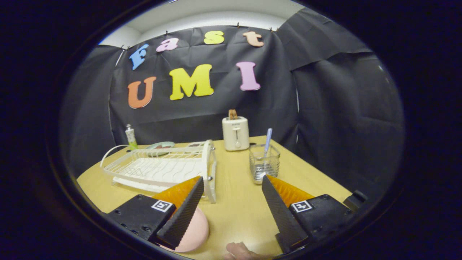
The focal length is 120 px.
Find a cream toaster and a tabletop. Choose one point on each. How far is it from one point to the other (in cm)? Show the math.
Cream toaster: pixel (235, 133), depth ≈ 53.7 cm
Tabletop: pixel (234, 202), depth ≈ 22.0 cm
Gap across the image ≈ 18.0 cm
Depth gap = 53.7 − 22.0 = 31.7 cm
Distance = √(gap across the image² + depth gap²) = √(18.0² + 31.7²) = 36.5 cm
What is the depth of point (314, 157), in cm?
72.9
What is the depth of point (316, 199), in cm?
6.1
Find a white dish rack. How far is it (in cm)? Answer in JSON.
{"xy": [162, 168], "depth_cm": 35.6}
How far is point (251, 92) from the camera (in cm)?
84.3
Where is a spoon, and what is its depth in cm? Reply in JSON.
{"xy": [267, 141], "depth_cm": 31.8}
